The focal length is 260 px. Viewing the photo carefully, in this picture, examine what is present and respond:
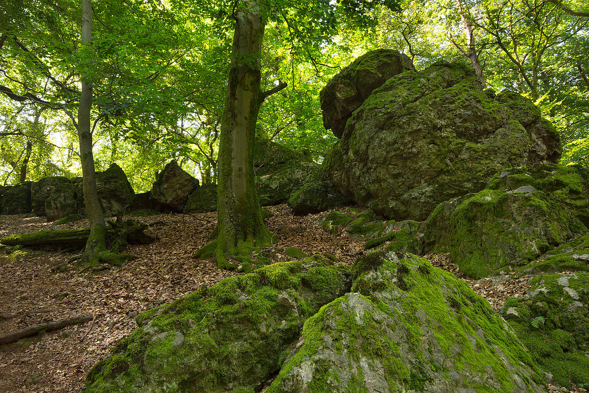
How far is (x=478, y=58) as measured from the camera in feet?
57.2

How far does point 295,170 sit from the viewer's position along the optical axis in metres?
14.7

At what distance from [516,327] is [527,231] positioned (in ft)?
9.35

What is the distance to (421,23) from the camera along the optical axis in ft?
46.3

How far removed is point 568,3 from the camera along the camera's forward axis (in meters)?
11.6

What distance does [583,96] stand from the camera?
597 inches

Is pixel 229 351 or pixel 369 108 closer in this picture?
pixel 229 351

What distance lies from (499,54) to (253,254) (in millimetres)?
20584

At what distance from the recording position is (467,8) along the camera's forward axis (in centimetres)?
1202

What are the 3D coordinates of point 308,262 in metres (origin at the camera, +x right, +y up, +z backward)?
(0.22, -1.01, -4.00)

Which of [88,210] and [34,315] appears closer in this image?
[34,315]

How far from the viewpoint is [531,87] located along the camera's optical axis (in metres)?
15.5

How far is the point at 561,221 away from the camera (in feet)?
18.0

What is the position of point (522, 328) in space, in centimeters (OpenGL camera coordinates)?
(304, -176, -347)

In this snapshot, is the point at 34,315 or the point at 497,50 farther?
the point at 497,50

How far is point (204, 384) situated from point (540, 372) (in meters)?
3.49

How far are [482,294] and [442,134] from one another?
251 inches

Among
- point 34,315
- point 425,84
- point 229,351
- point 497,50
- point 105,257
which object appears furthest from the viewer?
point 497,50

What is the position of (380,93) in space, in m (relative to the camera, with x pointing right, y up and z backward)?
(3.61, 4.32, -10.94)

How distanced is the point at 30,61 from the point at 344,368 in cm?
1159

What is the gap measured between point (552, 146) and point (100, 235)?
1612 centimetres

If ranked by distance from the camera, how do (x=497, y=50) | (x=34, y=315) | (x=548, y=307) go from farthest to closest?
(x=497, y=50), (x=34, y=315), (x=548, y=307)

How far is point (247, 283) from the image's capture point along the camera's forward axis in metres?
3.09
